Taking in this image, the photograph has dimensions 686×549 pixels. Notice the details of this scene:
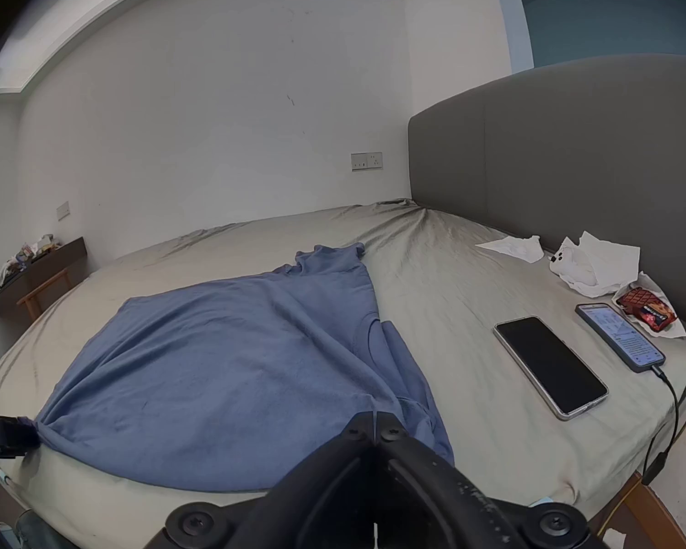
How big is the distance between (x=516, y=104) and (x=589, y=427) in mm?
754

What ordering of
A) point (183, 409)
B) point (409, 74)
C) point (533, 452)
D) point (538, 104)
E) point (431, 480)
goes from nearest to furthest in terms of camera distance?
point (431, 480) < point (533, 452) < point (183, 409) < point (538, 104) < point (409, 74)

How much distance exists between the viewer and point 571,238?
42.8 centimetres

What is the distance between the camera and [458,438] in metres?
0.169

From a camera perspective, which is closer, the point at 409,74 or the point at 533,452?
the point at 533,452

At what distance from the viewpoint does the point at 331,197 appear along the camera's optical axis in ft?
4.744

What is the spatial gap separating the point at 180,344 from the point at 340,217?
0.903 metres

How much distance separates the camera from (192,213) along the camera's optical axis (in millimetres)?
1360

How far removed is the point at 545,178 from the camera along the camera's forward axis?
0.476 meters

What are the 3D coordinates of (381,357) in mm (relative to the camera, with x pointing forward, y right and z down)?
(265, 40, 88)

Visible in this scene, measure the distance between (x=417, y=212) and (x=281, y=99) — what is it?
3.218 ft

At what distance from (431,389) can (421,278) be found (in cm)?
26.3

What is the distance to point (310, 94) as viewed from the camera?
1226 millimetres

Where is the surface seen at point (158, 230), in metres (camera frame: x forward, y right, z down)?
(1.351, -1.145, -0.295)

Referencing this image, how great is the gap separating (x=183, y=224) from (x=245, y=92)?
82.4 centimetres

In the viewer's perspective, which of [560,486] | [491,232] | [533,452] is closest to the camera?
[560,486]

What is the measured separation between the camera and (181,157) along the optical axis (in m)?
1.238

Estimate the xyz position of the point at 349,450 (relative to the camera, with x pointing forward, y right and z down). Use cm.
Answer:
(7.1, 0.0, 5.7)

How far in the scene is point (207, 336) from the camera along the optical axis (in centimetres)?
35.1

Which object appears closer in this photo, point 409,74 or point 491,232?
point 491,232

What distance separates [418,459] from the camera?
0.062 meters

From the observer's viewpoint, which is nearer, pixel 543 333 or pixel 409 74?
pixel 543 333

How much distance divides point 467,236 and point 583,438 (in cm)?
63.9
